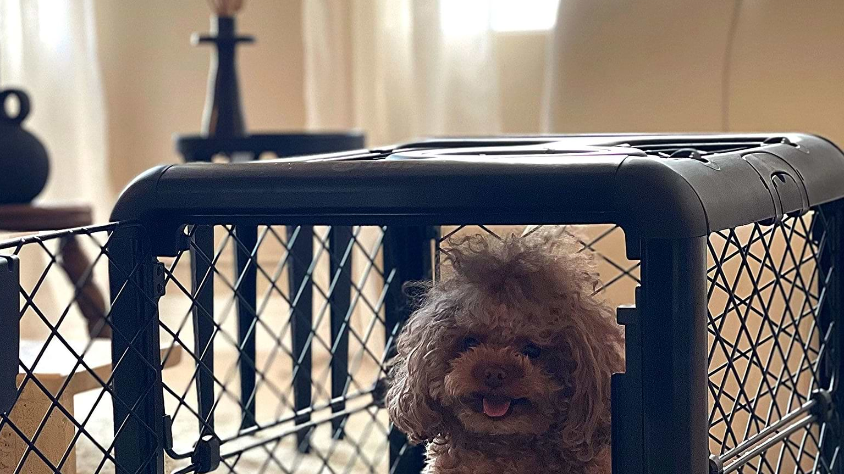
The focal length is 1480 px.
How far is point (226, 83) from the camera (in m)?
2.71
